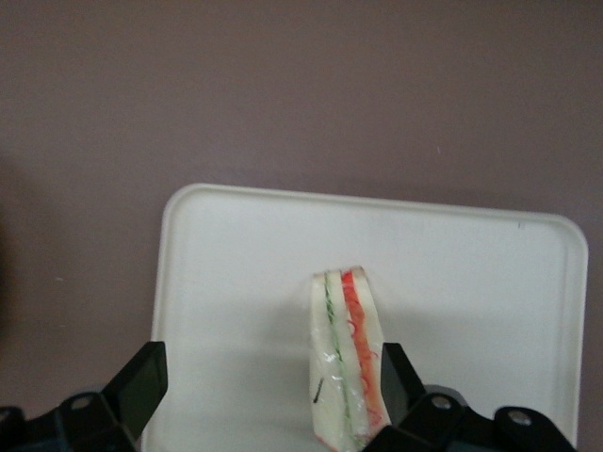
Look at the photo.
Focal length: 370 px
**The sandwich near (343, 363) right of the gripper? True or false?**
true

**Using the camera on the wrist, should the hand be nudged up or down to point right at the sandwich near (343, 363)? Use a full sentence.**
For the jaws to point directly at the sandwich near (343, 363), the camera frame direction is down.

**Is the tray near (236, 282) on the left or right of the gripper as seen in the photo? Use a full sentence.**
In the photo, the tray near (236, 282) is found to the left of the gripper.

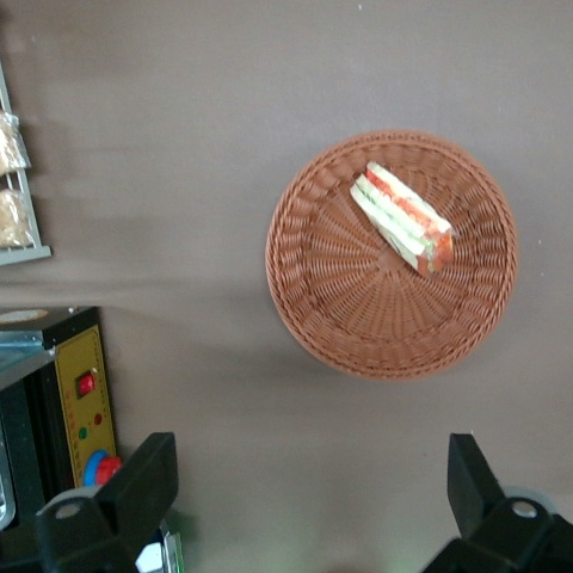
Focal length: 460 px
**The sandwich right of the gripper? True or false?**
true

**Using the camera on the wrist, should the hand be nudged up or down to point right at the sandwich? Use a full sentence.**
For the jaws to point directly at the sandwich, the camera frame direction is up.

